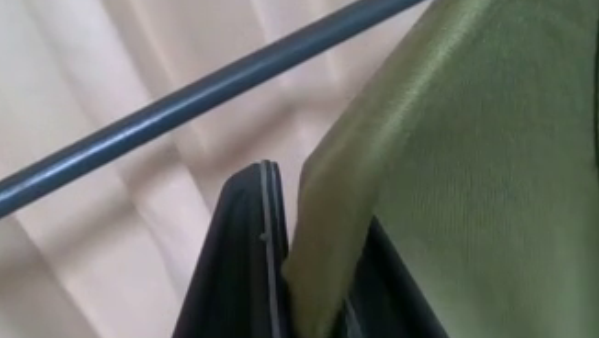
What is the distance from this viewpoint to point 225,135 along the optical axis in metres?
0.675

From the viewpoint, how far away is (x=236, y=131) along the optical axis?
26.51 inches

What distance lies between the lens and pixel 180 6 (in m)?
0.602

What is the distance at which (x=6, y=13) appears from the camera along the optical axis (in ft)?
1.732

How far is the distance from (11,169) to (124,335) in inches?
10.39

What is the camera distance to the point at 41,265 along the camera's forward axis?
2.138 feet

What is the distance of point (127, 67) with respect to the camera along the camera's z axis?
503mm

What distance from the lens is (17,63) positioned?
551 millimetres

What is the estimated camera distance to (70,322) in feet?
2.260

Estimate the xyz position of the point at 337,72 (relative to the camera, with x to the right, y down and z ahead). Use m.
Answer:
(0.040, -0.108, 0.702)

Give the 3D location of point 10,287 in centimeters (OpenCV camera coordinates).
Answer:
(-30.6, 12.5, 60.9)

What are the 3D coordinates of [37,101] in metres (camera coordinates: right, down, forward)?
(-0.255, -0.066, 0.573)

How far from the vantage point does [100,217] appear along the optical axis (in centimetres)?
65.1
